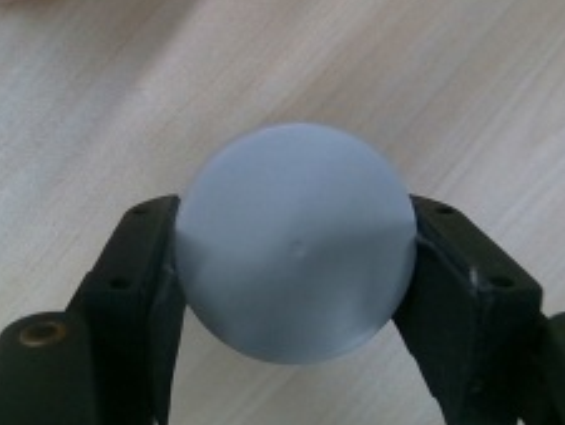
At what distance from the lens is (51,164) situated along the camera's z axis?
0.159 meters

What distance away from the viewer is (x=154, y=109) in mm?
162

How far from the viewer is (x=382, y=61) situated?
0.574 feet

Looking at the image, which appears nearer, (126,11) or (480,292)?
(480,292)

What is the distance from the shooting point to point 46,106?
156 millimetres

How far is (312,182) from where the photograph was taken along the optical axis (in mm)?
85

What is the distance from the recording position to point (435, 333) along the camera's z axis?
0.277 ft

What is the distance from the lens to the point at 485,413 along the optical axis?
7.8 centimetres

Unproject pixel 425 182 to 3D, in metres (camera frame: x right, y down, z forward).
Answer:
(0.047, -0.010, 0.185)

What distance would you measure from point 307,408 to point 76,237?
0.318 feet

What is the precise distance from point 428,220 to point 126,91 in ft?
0.344

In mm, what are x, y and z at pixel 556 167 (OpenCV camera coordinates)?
(93, -16, 194)

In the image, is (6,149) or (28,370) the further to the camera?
(6,149)

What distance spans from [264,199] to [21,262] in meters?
0.111

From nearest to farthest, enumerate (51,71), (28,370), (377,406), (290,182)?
(28,370), (290,182), (51,71), (377,406)

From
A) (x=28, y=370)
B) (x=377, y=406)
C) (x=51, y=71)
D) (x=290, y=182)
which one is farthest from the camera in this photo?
(x=377, y=406)

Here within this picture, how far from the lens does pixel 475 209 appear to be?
7.50 inches

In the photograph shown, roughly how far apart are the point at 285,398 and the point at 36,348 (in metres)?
0.136

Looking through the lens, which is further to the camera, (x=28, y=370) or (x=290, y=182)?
(x=290, y=182)

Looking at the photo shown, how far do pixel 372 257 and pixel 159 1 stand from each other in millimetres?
112

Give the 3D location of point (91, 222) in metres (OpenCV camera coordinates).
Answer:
(-0.059, 0.003, 0.164)

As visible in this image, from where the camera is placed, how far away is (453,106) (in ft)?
0.599

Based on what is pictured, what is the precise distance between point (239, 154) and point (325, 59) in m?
0.096
